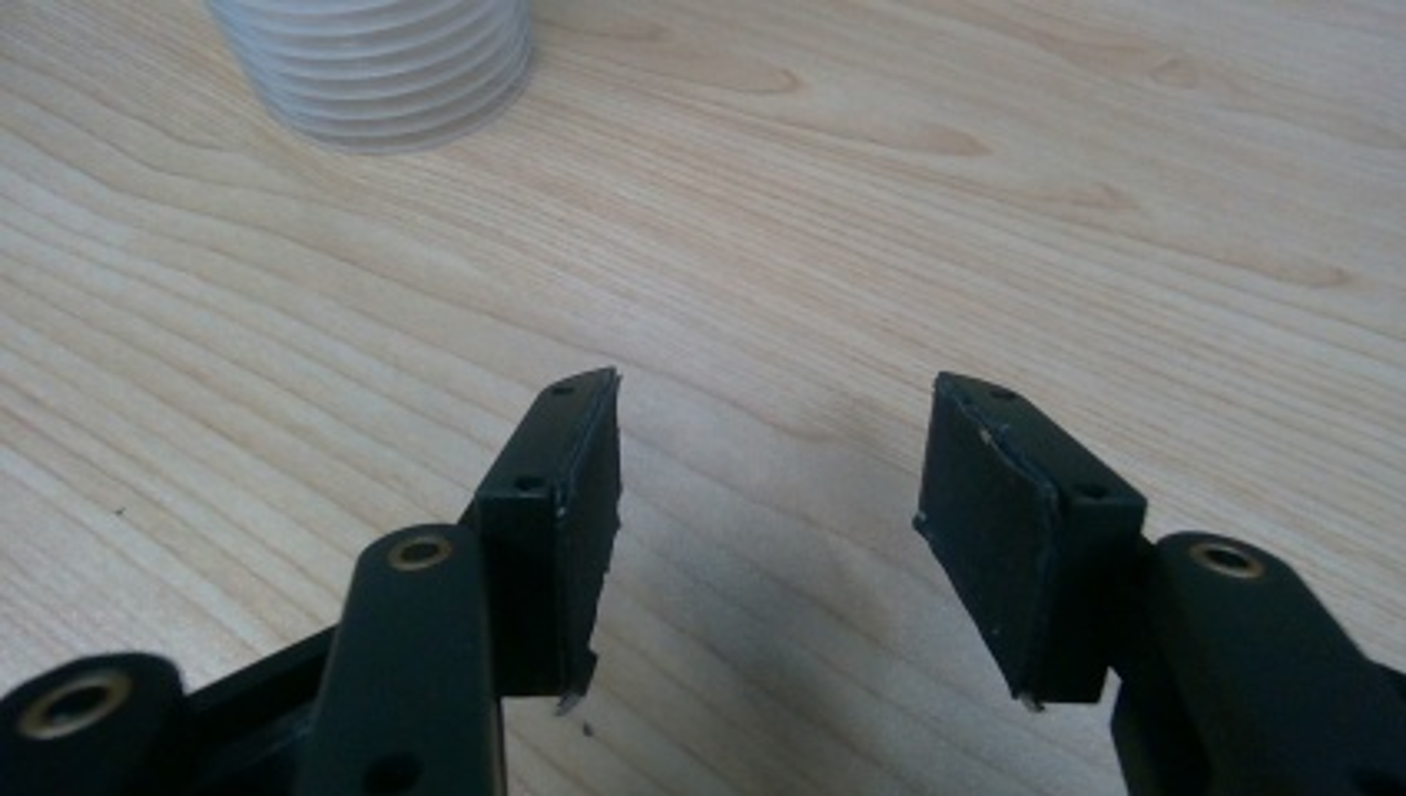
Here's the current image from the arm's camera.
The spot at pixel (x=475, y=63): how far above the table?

15 millimetres.

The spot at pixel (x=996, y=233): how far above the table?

0 millimetres.

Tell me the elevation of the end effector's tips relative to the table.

19 millimetres.

